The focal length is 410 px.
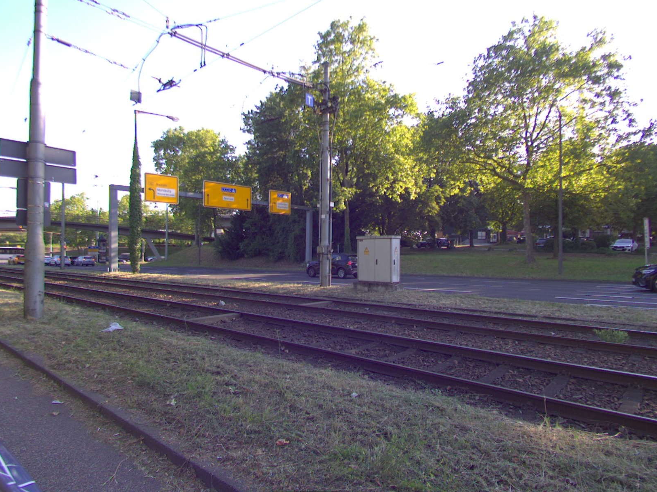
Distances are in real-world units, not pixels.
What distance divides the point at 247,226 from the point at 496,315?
4137 centimetres

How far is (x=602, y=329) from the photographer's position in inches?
284

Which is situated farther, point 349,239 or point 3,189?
point 3,189

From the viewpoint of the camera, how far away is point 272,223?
48161mm

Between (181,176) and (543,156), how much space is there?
43714 mm

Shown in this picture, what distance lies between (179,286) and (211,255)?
127ft

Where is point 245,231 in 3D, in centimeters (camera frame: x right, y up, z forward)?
(-998, 167, 4878)

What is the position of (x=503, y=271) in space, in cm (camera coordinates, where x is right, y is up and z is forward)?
(1183, -169, 2804)

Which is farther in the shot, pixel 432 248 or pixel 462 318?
pixel 432 248

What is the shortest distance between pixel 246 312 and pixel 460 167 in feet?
85.1

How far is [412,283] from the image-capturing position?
21.3 meters

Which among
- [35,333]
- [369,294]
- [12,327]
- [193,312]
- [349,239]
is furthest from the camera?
[349,239]

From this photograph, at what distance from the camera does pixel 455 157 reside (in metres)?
26.2

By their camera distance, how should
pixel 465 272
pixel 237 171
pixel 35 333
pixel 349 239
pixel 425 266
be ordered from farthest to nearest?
pixel 237 171, pixel 349 239, pixel 425 266, pixel 465 272, pixel 35 333

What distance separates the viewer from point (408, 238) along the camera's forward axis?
138ft

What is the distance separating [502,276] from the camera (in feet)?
86.6

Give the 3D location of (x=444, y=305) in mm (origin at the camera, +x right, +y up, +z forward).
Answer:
(3017, -1519, 10794)

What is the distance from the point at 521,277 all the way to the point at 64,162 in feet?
80.8

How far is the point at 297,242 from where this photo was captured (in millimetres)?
42797

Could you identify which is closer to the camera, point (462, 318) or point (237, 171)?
point (462, 318)

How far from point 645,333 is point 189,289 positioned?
14.9 m

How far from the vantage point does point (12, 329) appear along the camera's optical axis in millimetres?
6983

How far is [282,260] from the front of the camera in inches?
1762
